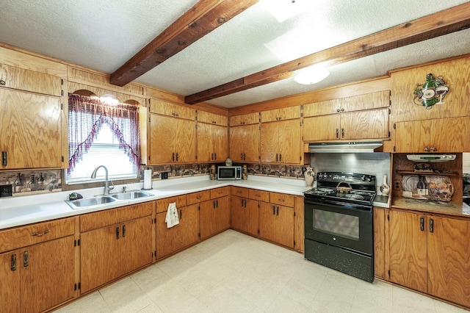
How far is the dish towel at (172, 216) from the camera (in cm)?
275.8
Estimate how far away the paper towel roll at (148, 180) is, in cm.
304.9
